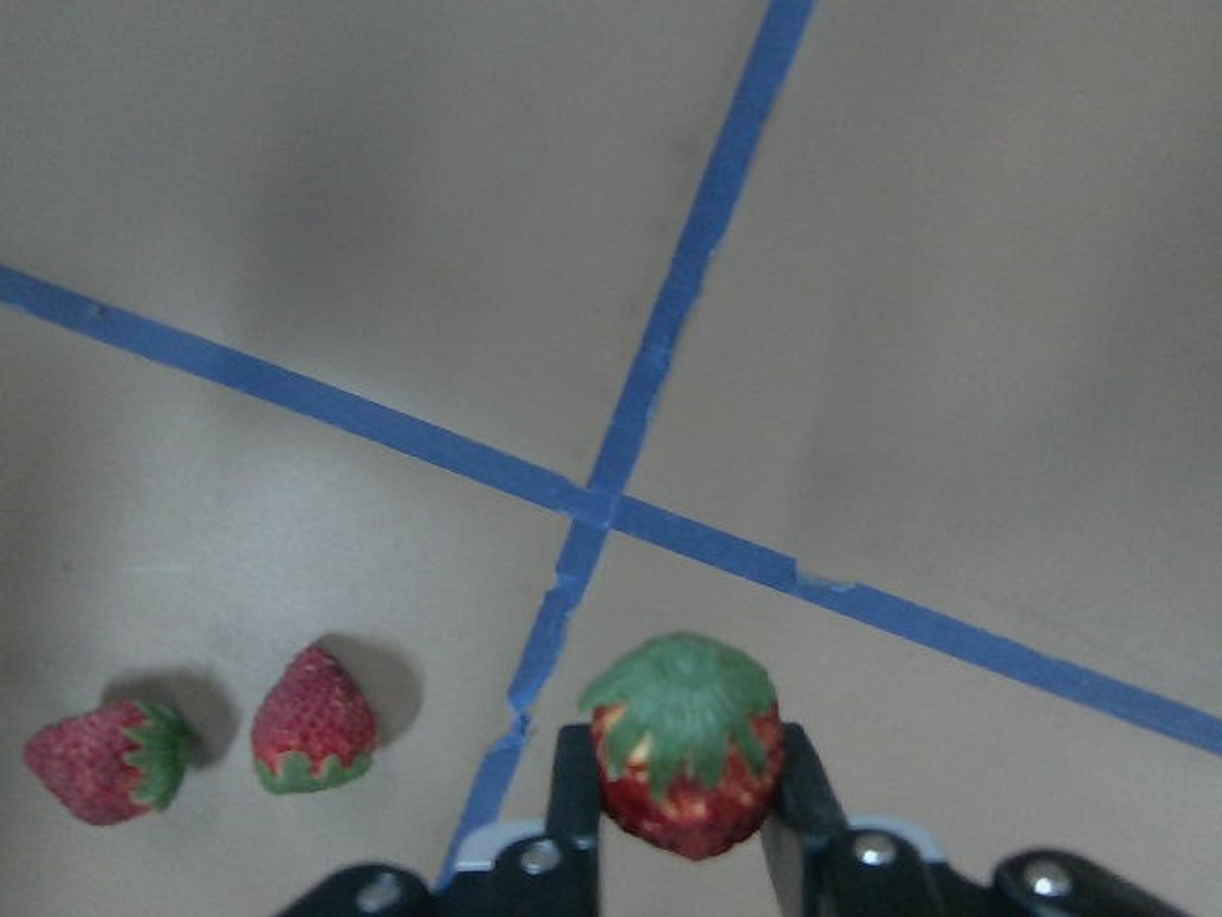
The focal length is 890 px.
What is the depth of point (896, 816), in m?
0.243
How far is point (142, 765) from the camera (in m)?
0.227
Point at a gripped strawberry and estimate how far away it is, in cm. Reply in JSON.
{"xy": [684, 726], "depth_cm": 12.5}
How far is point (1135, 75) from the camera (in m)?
0.202
